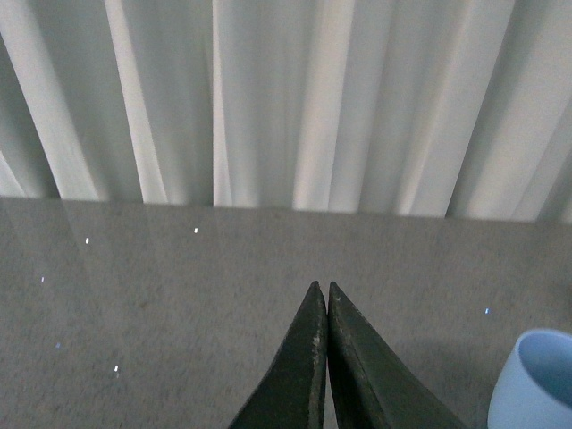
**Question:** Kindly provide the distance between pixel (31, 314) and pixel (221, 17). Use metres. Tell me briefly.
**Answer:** Estimated: 0.451 m.

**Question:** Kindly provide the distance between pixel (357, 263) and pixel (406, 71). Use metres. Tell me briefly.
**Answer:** Estimated: 0.302 m.

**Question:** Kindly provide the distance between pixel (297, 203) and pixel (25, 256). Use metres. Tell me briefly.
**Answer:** Estimated: 0.446 m.

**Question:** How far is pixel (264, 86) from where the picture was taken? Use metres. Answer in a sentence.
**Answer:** I'd estimate 0.564 m.

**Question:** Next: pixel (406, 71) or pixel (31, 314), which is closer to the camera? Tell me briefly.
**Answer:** Going with pixel (31, 314).

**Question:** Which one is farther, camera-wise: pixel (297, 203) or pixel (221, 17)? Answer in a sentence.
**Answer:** Pixel (297, 203), it's more distant.

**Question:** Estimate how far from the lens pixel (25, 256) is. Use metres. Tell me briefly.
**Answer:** Looks like 0.531 m.

